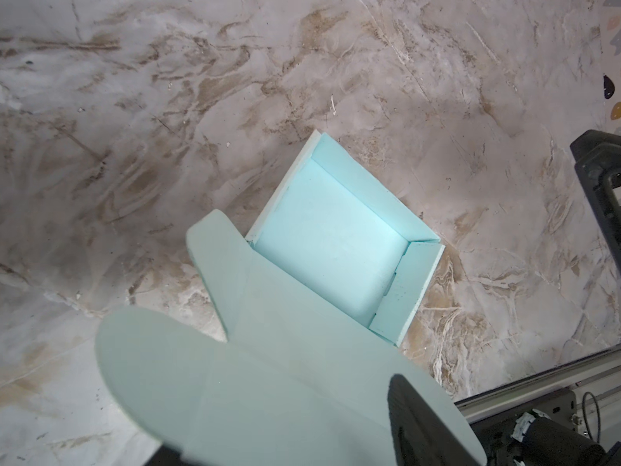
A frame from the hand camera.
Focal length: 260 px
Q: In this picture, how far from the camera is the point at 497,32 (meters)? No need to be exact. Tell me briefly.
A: Its depth is about 0.35 m.
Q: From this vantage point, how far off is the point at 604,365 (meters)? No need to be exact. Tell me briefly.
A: About 0.40 m from the camera.
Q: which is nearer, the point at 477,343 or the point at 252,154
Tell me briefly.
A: Closer: the point at 252,154
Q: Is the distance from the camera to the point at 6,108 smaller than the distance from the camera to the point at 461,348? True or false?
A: true
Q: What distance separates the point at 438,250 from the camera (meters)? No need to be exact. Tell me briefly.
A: Around 0.25 m.
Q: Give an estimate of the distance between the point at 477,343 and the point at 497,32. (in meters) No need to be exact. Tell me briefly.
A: Just about 0.37 m.
